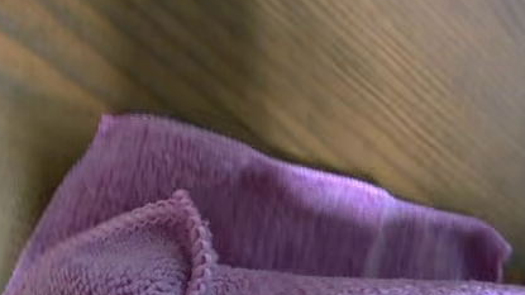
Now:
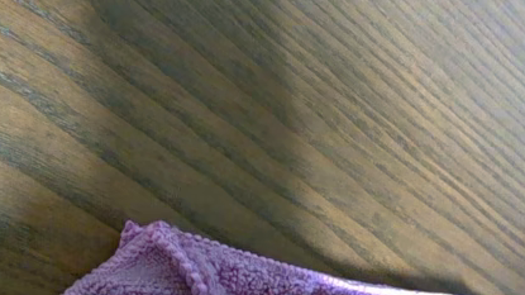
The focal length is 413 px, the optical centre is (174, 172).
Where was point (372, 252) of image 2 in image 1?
[303, 141]
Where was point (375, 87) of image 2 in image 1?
[309, 11]
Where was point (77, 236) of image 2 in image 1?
[76, 104]
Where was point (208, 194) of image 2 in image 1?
[172, 83]
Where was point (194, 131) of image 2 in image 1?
[162, 34]
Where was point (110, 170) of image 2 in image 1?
[99, 59]
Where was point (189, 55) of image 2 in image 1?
out of view
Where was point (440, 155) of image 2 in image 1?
[365, 70]
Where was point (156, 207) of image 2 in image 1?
[133, 89]
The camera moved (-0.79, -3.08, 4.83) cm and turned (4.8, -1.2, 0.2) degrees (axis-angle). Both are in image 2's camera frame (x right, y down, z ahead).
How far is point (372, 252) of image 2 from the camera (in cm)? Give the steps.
Match in image 1: (303, 141)
Lens distortion: small
Without the rotation = (303, 141) rotated by (-4.8, 1.2, -0.2) degrees = (312, 175)
Parallax in y = 175 - 252 = -77 px
Pixels from centre = 175 - 172 = 3 px
Depth = (focal length × move down - pixels from centre × move ahead) / parallax = (413 × (-3.08) - 3 × 4.83) / (-77) = (-1272.04 - 14.49) / (-77) = -1286.53 / (-77) = 16.7 cm
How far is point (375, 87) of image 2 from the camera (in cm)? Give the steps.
Match in image 1: (309, 11)
Lens distortion: small
Without the rotation = (309, 11) rotated by (-4.8, 1.2, -0.2) degrees = (314, 48)
Parallax in x = 314 - 375 = -61 px
Pixels from centre = 314 - 174 = 140 px
Depth = (focal length × move right - pixels from centre × move ahead) / parallax = (413 × (-0.79) - 140 × 4.83) / (-61) = (-326.27 - 676.2) / (-61) = -1002.47 / (-61) = 16.4 cm
